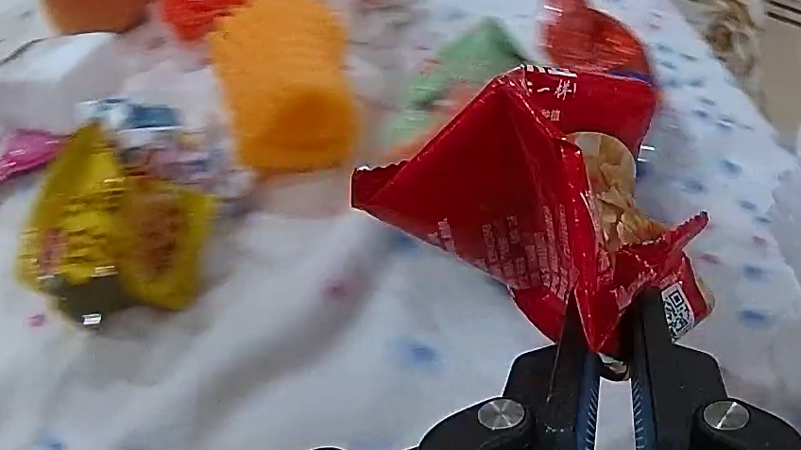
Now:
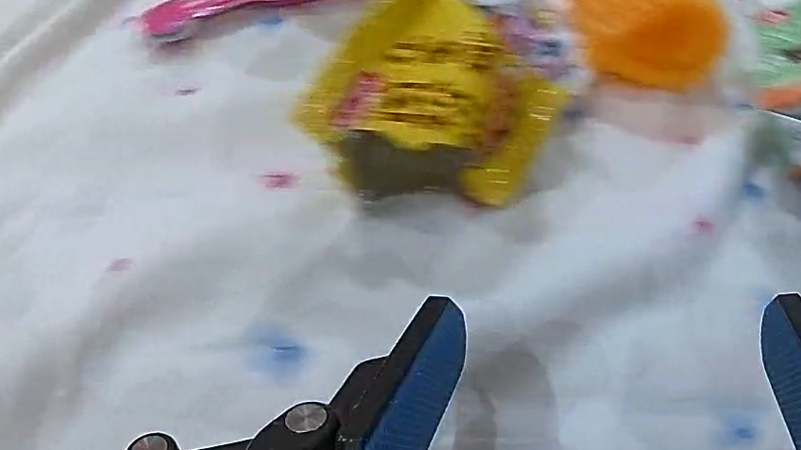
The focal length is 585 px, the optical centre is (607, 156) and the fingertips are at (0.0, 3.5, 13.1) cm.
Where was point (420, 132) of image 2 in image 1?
[82, 269]
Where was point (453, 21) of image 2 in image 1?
[101, 172]
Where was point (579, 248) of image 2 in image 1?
[225, 334]
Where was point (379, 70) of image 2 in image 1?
[60, 224]
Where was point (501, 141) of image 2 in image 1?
[171, 254]
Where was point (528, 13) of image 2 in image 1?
[176, 141]
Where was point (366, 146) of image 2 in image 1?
[60, 287]
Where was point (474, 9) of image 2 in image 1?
[126, 153]
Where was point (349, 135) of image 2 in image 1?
[53, 279]
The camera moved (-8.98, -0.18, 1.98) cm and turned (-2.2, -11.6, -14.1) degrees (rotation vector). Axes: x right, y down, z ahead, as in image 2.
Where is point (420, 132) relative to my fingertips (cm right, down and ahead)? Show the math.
In image 1: (82, 269)
Lens distortion: too large to triangulate
Estimated depth ≈ 12.9 cm
Right of the camera ≈ -4.3 cm
Down from the camera ≈ -0.5 cm
From the fingertips = (right, down, depth) − fingertips = (-4.3, -0.5, 12.9) − (0.0, 3.5, 13.1) = (-4.3, -4.0, -0.2) cm
If I closed now, would that point be between the fingertips? no
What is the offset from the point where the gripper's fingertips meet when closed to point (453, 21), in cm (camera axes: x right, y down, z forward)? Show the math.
In image 1: (101, 172)
Lens distortion: too large to triangulate
Estimated depth ≈ 14.3 cm
Right of the camera ≈ -3.9 cm
Down from the camera ≈ -3.4 cm
From the fingertips = (right, down, depth) − fingertips = (-3.9, -3.4, 14.3) − (0.0, 3.5, 13.1) = (-3.9, -6.9, 1.2) cm
If I closed now, would that point be between the fingertips? no
